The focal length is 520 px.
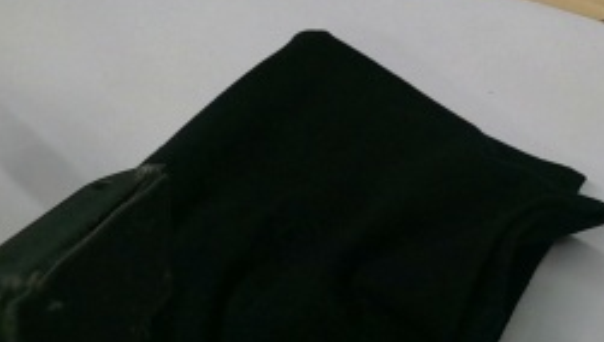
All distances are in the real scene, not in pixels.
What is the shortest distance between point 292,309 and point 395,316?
0.143 feet

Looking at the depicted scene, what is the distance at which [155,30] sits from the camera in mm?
373

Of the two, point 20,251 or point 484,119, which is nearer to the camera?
point 20,251

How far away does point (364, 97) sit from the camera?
0.256m

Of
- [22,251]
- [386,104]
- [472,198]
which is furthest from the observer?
[386,104]

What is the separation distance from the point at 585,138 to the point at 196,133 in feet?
0.624

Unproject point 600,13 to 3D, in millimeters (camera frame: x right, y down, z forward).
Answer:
(193, -102, 310)

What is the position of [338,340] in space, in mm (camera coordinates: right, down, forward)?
(13, 59, 186)

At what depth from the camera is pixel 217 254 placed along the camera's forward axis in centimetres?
24.1

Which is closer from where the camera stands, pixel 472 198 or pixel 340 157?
pixel 472 198

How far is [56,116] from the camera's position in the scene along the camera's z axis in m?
0.340

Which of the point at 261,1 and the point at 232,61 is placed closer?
the point at 232,61

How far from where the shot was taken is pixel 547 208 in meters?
0.185

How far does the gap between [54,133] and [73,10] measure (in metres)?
0.132

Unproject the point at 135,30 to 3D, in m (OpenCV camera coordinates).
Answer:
(-0.114, -0.099, 0.378)

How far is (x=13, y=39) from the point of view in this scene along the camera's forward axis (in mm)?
407

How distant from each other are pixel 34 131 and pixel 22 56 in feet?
0.281

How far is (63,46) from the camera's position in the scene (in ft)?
1.265

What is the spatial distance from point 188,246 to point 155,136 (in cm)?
8.9

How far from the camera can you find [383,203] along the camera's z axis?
0.213 metres

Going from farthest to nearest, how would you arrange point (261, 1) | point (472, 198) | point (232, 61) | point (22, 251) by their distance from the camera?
point (261, 1) > point (232, 61) > point (472, 198) > point (22, 251)

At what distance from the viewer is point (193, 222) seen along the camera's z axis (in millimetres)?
250

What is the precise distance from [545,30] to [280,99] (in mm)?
158
